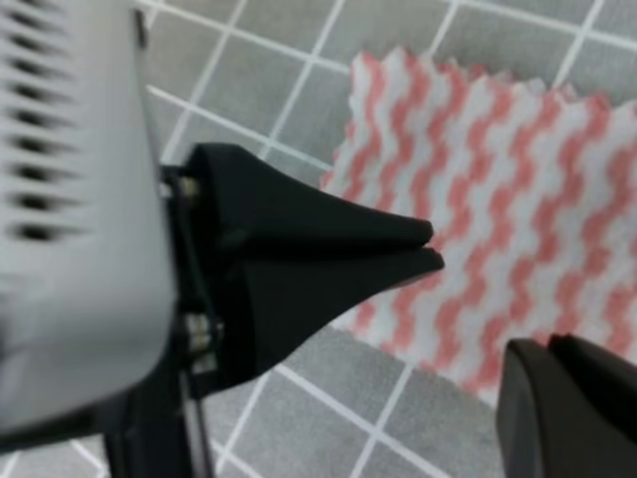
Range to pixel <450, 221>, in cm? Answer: 21.2
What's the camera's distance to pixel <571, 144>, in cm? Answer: 20.0
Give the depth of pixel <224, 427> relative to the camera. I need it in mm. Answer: 235
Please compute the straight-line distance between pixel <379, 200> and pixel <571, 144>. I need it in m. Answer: 0.066
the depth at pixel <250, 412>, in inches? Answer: 9.1
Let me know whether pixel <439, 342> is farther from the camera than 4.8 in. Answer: yes
